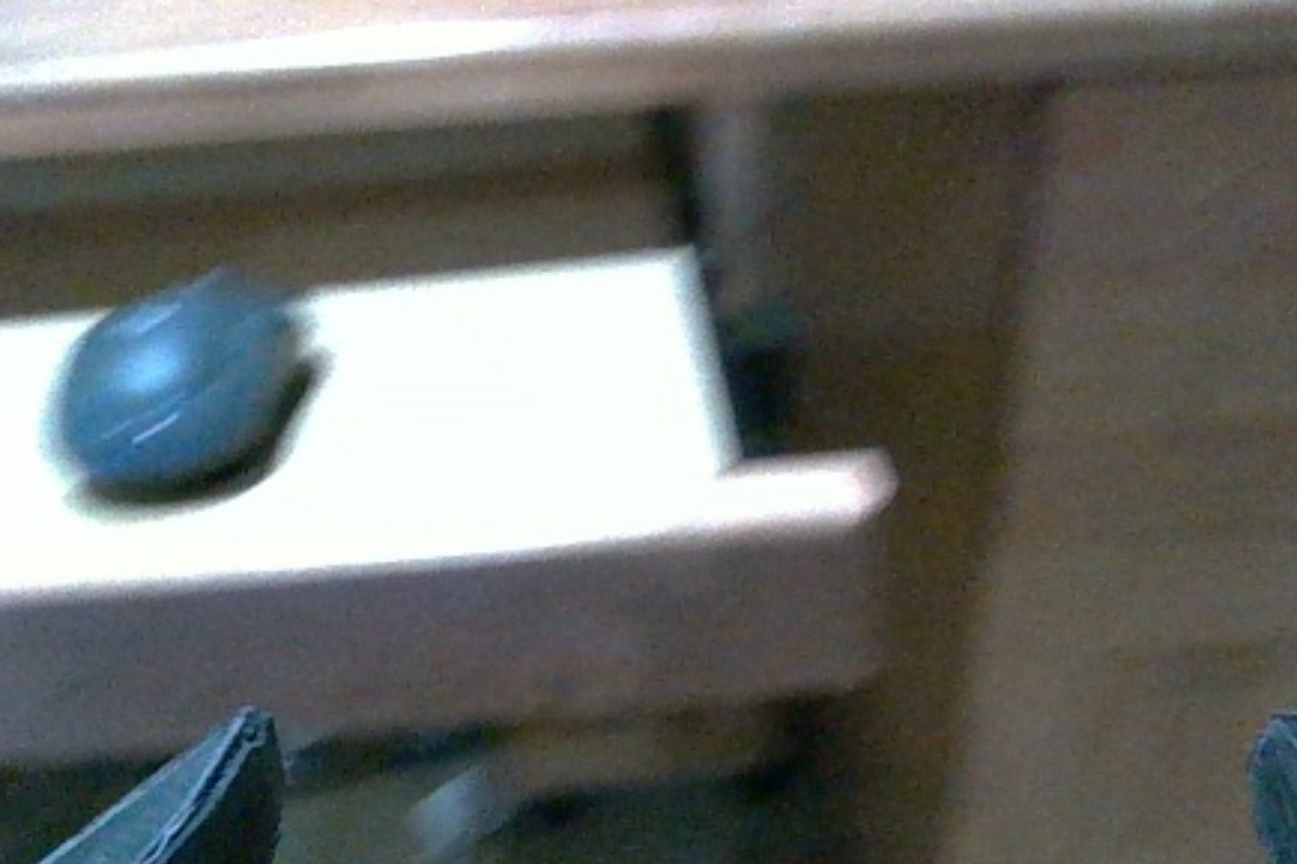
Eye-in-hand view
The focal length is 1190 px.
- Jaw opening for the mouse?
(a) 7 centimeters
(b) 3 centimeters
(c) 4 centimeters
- a
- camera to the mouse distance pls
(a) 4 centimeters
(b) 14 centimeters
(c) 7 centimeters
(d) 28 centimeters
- d
